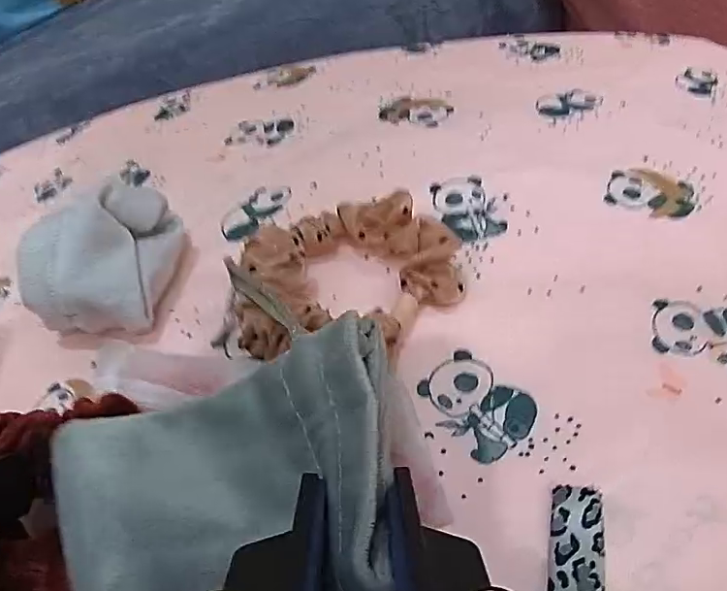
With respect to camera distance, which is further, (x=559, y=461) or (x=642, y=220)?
(x=642, y=220)

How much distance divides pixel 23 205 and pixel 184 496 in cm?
26.3

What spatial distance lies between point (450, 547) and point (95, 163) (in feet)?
0.995

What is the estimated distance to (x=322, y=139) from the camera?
267mm

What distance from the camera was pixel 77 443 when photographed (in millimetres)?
137

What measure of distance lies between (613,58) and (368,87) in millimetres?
129

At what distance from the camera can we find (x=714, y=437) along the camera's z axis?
136 mm

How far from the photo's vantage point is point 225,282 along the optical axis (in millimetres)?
215

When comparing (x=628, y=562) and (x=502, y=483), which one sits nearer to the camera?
(x=628, y=562)

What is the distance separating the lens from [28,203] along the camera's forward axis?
310 mm

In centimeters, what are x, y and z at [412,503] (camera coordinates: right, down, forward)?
(0.9, 3.7, 10.4)

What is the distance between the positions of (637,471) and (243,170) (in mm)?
202

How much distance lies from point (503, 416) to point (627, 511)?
0.138ft

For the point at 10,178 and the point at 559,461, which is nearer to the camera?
the point at 559,461

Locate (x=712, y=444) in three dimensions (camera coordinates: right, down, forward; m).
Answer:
(0.091, 0.037, 0.134)

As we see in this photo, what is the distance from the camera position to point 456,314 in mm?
182

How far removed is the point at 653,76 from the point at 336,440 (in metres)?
0.247

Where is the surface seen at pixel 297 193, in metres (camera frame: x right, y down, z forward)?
(-0.027, -0.041, 0.240)

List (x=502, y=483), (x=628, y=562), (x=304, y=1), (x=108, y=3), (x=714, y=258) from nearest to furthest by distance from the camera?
(x=628, y=562) → (x=502, y=483) → (x=714, y=258) → (x=304, y=1) → (x=108, y=3)

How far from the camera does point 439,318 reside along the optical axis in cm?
18.2

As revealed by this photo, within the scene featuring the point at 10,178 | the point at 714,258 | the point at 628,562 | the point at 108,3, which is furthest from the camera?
the point at 108,3

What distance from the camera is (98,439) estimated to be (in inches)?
5.42

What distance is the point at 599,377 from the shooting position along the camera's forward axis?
15.6cm
